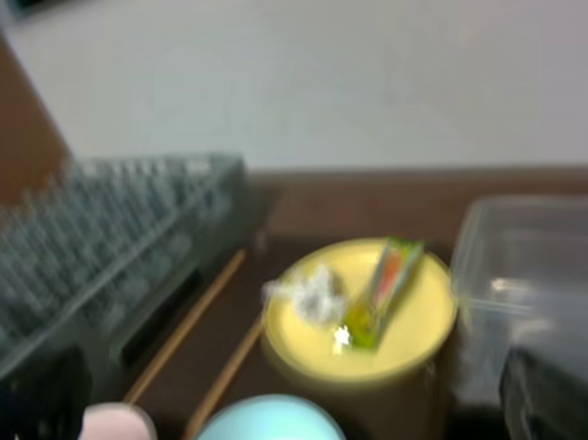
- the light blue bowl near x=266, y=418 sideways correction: left by 1.9 cm
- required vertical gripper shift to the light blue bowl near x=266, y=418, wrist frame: down by 18.5 cm
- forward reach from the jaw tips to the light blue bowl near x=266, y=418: 15.0 cm
